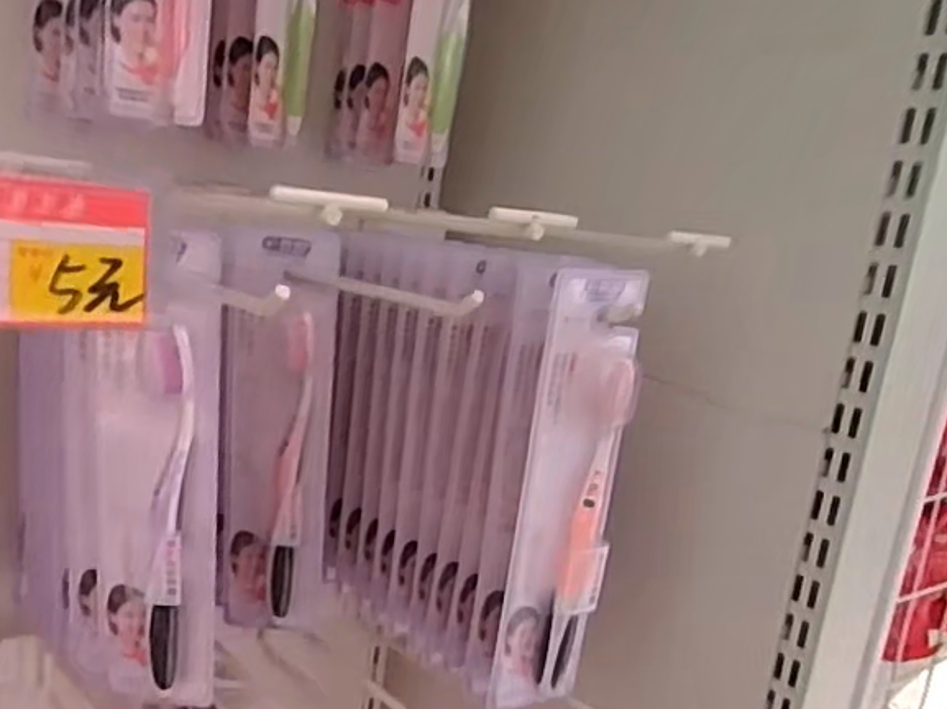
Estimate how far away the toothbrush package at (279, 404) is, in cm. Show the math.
Edges: (279, 229), (266, 625)
Real span ≈ 22.4 cm
Apparent span = √((279 - 266)² + (625 - 229)²) = 396 px
Focal length ≈ 930 px
Depth = focal length · real span / apparent span = 930 · 22.4 / 396 = 52.6 cm
